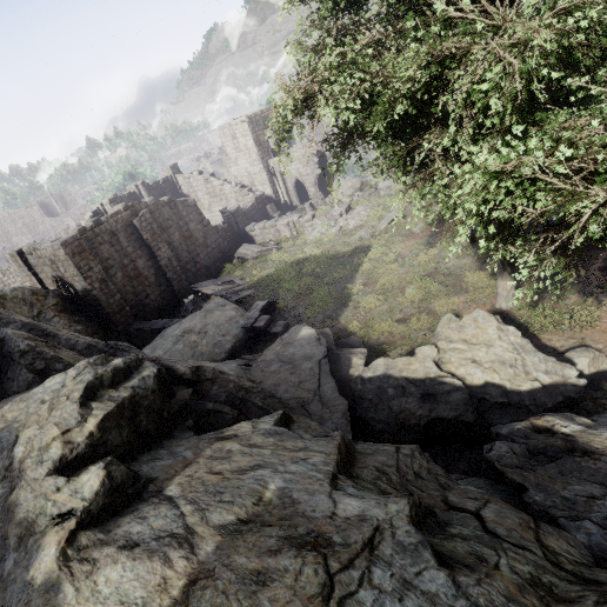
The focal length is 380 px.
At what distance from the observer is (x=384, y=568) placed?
270cm

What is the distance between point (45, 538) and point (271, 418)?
3.12 metres

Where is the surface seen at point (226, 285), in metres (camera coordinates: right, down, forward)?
(-5.04, -1.17, 24.73)

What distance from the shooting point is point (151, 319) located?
25386 millimetres

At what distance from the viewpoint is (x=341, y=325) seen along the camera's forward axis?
16525mm

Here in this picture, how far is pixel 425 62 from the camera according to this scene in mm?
5884

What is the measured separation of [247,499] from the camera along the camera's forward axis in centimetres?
367

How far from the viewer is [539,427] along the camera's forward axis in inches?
219

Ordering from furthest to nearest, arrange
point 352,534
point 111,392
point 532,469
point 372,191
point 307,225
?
point 372,191, point 307,225, point 111,392, point 532,469, point 352,534

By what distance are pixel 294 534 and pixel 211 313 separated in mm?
16828

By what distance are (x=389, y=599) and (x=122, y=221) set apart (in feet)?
83.8

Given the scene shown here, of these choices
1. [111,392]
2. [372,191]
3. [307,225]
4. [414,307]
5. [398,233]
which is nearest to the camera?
[111,392]

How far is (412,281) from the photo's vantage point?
16387mm

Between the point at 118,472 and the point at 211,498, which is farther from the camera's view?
the point at 118,472

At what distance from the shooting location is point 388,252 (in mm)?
20976

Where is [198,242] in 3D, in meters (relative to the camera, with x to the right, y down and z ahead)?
(-8.15, -4.66, 29.45)

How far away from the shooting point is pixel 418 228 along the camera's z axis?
2180cm

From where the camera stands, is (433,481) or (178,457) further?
(178,457)

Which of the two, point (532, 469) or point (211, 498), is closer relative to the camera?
point (211, 498)

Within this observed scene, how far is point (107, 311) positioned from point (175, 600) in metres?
22.4

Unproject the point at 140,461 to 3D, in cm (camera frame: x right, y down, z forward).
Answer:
(-241, 234, 548)

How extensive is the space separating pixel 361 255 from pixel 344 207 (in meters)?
8.44

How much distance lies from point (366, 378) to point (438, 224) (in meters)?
14.6
